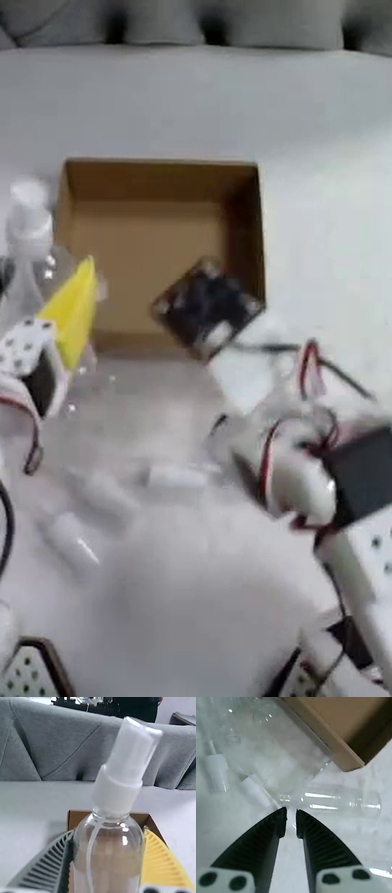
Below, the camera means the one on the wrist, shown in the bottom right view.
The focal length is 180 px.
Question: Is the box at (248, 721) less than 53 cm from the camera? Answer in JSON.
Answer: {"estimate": true}

